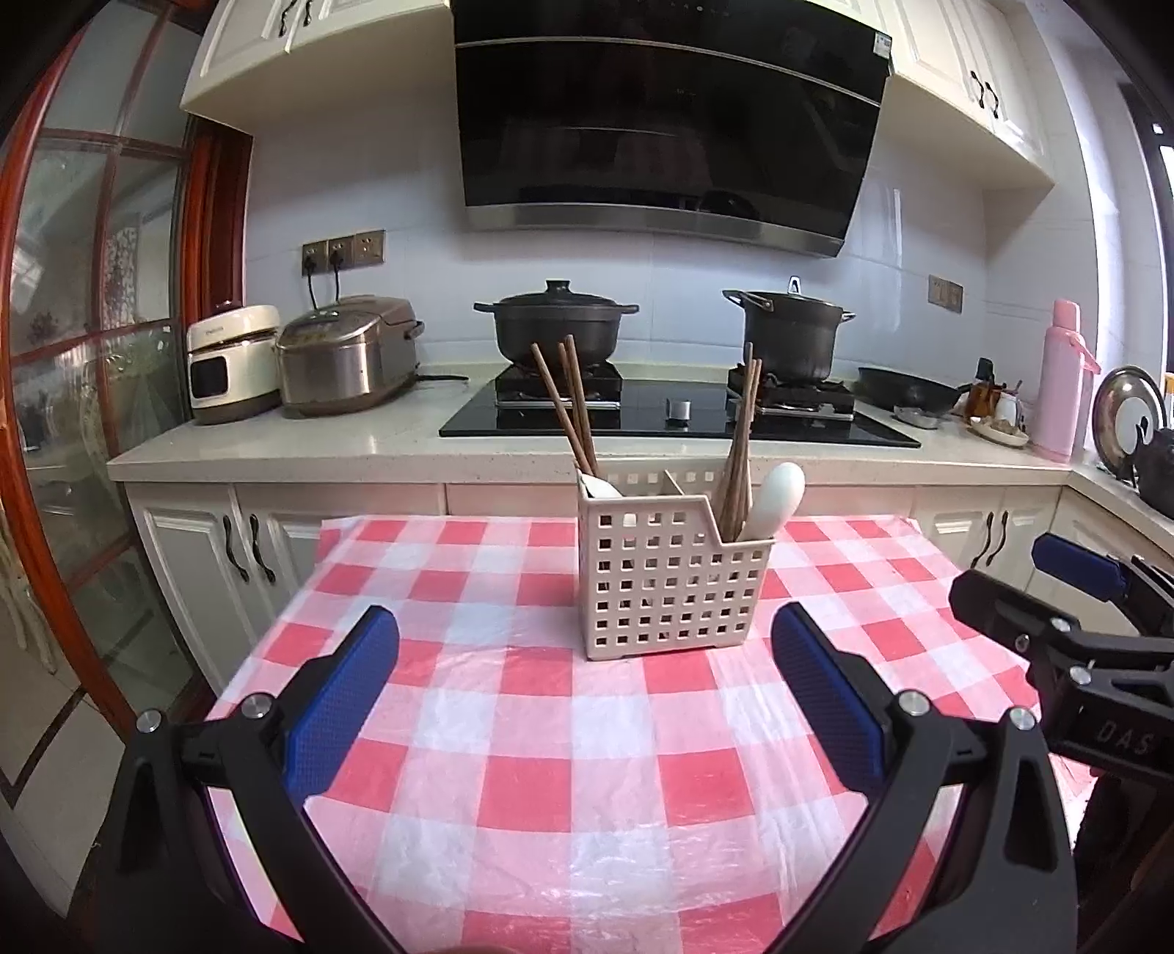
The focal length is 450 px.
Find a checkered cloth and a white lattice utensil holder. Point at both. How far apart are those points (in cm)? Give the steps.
Checkered cloth: at (523, 796), depth ≈ 23.2 cm
White lattice utensil holder: at (662, 584), depth ≈ 32.8 cm
Offset in the image plane ≈ 15.4 cm
Depth offset = 32.8 − 23.2 = 9.6 cm
Total distance = √(offset in the image plane² + depth offset²) = √(15.4² + 9.6²) = 18.1 cm
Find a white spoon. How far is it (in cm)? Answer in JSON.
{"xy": [780, 494], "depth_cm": 31.0}
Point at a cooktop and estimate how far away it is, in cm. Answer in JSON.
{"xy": [507, 419], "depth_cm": 67.8}
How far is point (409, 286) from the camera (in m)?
1.013
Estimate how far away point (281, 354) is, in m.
0.688
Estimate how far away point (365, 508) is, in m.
0.590
